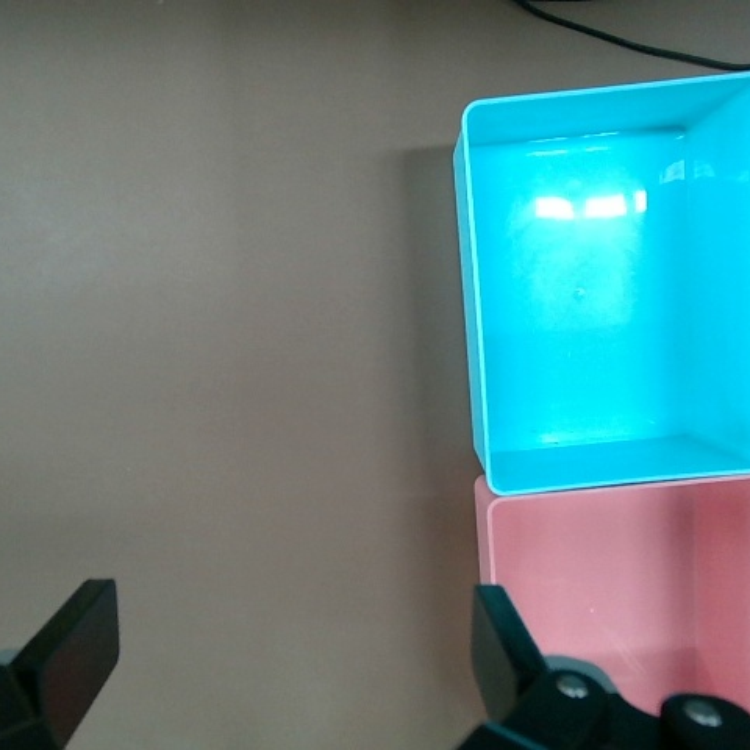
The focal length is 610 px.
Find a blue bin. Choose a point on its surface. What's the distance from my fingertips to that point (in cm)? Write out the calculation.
Where the fingertips would meet: pixel (299, 597), depth ≈ 16.4 cm
Blue bin: pixel (614, 207), depth ≈ 57.8 cm
Forward = object depth - fingertip depth = 57.8 - 16.4 = 41.4 cm
Right of the fingertips ≈ 27.5 cm
Down from the fingertips ≈ -22.4 cm
Straight-line distance = √(forward² + right² + down²) = √(41.4² + 27.5² + (-22.4)²) = 54.5 cm
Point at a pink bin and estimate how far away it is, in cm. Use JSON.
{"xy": [642, 582], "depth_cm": 62.2}
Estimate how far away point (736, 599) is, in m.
0.564
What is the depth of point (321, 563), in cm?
62.3
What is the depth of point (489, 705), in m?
0.130
